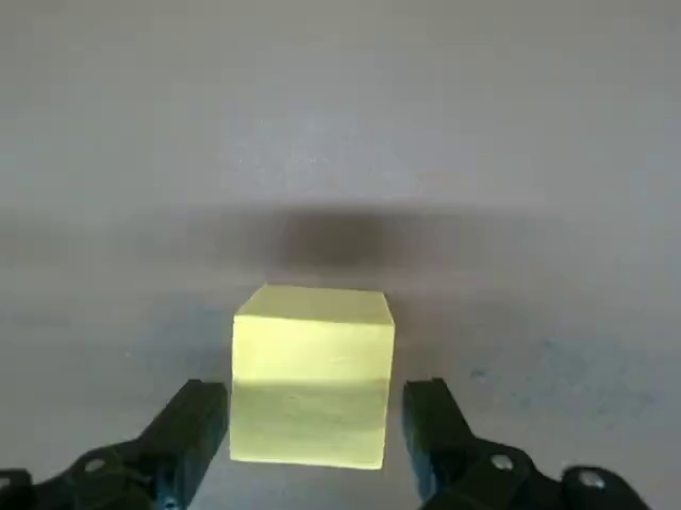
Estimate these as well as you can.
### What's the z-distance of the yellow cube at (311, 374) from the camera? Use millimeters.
156 mm

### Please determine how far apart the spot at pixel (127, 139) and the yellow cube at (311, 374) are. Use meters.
0.149 m

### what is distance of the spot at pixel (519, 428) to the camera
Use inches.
8.8 in

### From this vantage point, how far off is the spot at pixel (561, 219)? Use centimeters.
20.9 cm

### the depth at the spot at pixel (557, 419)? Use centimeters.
22.3 cm

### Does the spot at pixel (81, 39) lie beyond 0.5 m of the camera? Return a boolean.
False

